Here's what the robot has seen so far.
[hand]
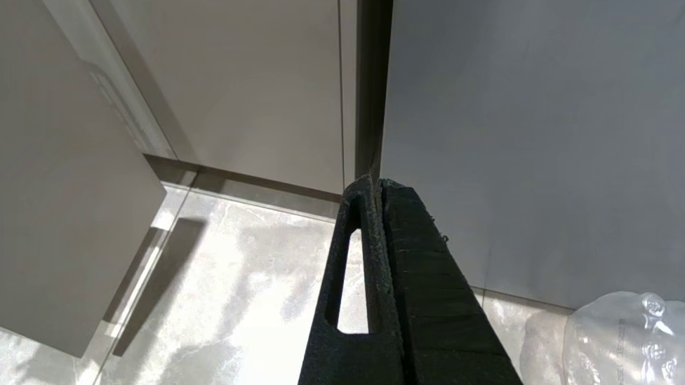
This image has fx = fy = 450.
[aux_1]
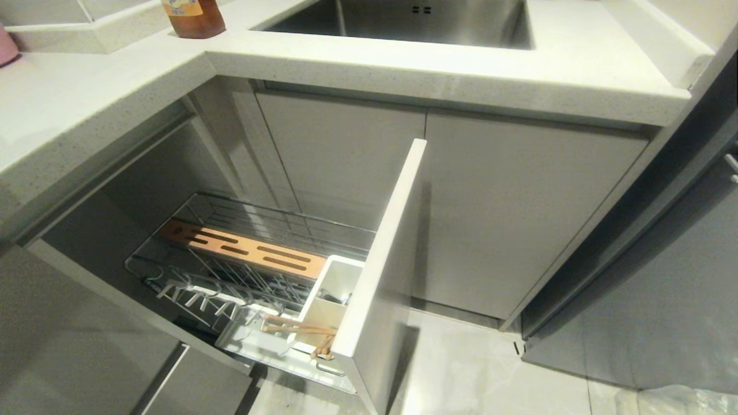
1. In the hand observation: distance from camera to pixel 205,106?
69.6 cm.
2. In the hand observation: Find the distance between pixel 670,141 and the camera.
39.5 cm.
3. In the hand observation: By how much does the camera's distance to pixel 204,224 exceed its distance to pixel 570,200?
36.9 cm.
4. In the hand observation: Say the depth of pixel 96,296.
73.9 cm.
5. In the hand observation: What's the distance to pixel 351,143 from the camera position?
69.8 cm.
